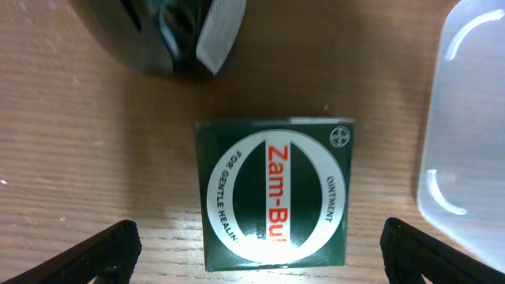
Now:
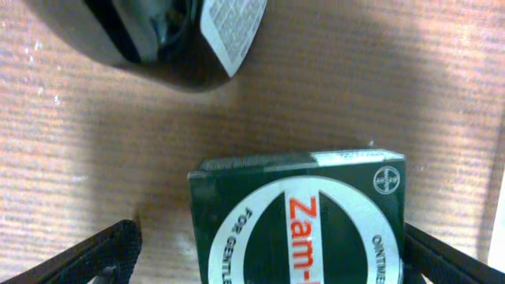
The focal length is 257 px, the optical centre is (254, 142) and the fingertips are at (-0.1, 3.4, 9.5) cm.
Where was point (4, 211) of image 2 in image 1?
[39, 171]
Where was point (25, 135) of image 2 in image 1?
[53, 110]
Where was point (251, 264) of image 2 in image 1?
[238, 191]
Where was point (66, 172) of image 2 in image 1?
[87, 139]
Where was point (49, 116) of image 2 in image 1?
[70, 94]
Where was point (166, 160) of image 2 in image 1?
[167, 127]
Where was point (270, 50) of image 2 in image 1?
[244, 51]
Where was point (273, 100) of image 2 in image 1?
[250, 85]
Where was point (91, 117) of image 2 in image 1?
[105, 95]
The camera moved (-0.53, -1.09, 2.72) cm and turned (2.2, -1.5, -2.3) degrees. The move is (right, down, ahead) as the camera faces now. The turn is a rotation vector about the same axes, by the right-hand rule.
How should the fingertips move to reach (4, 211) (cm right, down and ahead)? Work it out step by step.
Same point in image 1: (39, 171)
Lens distortion: small
With the camera's turn undone = (39, 171) rotated by (-2.2, 1.5, 2.3) degrees = (48, 172)
Shift in x = 48 - 4 = 44 px
Pixels from centre = 48 - 254 = -206 px
Depth = (focal length · move right - pixels from centre · move ahead) / shift = (257 · (-0.53) - (-206) · 2.72) / 44 = (-136.21 - (-560.32)) / 44 = 424.11 / 44 = 9.6 cm
Right of the camera = (x - centre x) · depth / focal length = (4 - 254) · 9.6 / 257 = -9.3 cm
Down from the camera = (y - centre y) · depth / focal length = (211 - 142) · 9.6 / 257 = 2.6 cm
Offset = (right, down, depth) - fingertips = (-9.3, 2.6, 9.6) - (-0.1, 3.4, 9.5) = (-9.2, -0.8, 0.1) cm
Would closing now pinch that exact spot? no
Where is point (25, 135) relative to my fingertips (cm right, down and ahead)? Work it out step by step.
Same point in image 1: (53, 110)
Lens distortion: small
With the camera's turn undone = (53, 110) rotated by (-2.2, 1.5, 2.3) degrees = (66, 113)
Shift in x = 66 - 25 = 41 px
Pixels from centre = 66 - 254 = -188 px
Depth = (focal length · move right - pixels from centre · move ahead) / shift = (257 · (-0.53) - (-188) · 2.72) / 41 = (-136.21 - (-511.36)) / 41 = 375.15 / 41 = 9.1 cm
Right of the camera ≈ -8.3 cm
Down from the camera ≈ -0.3 cm
Offset = (right, down, depth) - fingertips = (-8.3, -0.3, 9.1) - (-0.1, 3.4, 9.5) = (-8.2, -3.7, -0.4) cm
Would closing now pinch that exact spot? no
